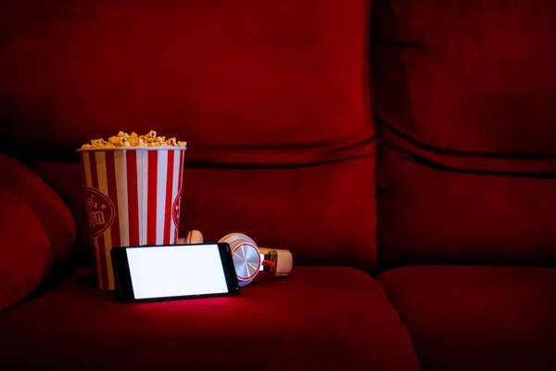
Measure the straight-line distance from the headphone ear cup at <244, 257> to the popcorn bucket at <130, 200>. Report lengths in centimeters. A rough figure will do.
~16 cm

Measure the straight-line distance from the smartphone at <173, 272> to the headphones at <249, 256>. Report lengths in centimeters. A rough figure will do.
~11 cm

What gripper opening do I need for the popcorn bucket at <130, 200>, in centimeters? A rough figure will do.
~12 cm

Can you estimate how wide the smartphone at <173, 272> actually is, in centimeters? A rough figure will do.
~6 cm

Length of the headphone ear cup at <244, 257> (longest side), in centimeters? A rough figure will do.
~6 cm

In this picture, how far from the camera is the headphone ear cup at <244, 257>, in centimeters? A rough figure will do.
~123 cm

